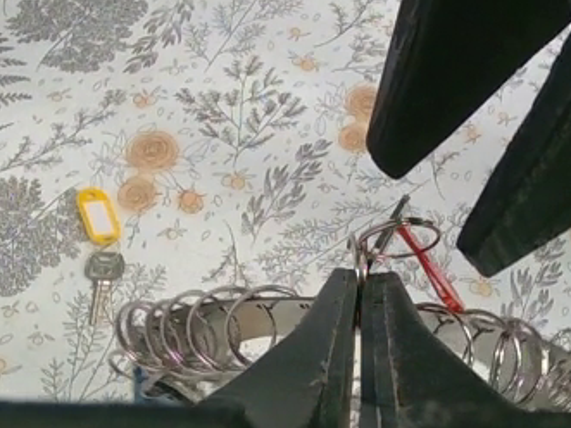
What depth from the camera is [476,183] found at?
1.746 ft

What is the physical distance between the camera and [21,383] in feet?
1.429

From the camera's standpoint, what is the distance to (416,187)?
0.527 meters

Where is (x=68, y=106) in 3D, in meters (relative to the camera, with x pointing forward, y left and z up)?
(0.553, 0.169, 0.086)

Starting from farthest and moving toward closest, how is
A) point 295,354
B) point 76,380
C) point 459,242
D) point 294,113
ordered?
point 294,113
point 76,380
point 459,242
point 295,354

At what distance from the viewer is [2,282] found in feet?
1.546

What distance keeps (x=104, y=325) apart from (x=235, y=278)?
3.54 inches

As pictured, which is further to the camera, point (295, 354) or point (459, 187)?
point (459, 187)

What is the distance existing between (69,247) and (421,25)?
1.339 feet

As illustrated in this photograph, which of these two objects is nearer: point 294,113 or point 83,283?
point 83,283

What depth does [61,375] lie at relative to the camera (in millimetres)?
439

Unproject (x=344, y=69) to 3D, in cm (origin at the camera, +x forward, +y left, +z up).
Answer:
(59.1, -5.3, 12.8)

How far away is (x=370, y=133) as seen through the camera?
137 mm

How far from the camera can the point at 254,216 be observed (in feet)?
1.659

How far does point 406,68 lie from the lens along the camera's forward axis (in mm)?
126

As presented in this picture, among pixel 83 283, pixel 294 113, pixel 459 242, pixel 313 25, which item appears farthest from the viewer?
pixel 313 25

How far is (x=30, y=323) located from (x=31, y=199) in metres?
0.097

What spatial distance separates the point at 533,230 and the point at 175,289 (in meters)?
0.379

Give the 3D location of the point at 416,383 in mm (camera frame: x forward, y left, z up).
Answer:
(83, -16, -21)

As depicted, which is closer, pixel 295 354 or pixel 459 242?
pixel 295 354

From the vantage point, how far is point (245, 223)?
50.3 cm

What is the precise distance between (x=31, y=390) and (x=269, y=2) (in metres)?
0.390
